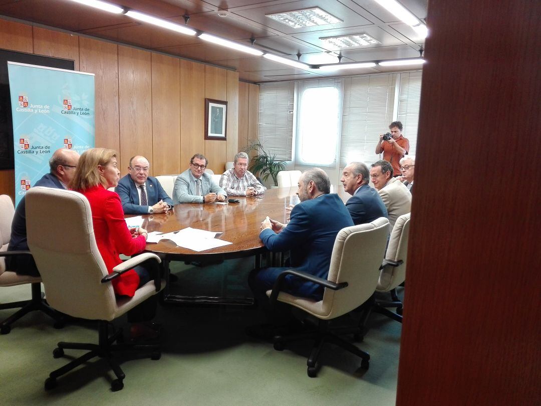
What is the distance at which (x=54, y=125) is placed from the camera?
4.66 metres

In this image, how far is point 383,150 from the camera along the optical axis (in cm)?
671

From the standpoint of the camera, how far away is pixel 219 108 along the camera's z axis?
23.5 feet

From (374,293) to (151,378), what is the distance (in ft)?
6.24

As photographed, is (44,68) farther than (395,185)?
Yes

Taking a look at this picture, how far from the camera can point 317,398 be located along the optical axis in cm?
220

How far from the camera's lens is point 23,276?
2.71 metres

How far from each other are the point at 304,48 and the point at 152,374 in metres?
4.87

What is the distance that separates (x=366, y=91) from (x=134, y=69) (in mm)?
4404

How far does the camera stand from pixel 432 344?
2.89 ft

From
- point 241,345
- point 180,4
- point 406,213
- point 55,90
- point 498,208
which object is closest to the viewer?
point 498,208

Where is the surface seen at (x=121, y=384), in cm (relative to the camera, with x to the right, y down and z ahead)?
(-83, 101, 222)

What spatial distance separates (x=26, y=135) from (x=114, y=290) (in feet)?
10.3

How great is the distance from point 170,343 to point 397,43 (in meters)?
4.71

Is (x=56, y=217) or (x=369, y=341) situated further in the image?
(x=369, y=341)

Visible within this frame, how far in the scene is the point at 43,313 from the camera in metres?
3.14

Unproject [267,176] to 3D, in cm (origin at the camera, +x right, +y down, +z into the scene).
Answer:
(-6, -57, 873)

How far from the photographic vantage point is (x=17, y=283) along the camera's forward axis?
2.68m

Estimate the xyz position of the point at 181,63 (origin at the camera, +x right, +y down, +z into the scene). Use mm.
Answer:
(-1426, -2217, 6375)

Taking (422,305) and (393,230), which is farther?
(393,230)

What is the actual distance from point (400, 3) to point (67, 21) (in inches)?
142

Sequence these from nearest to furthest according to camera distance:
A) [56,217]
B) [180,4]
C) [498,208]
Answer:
[498,208] < [56,217] < [180,4]

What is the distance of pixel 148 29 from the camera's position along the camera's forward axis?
15.6 ft
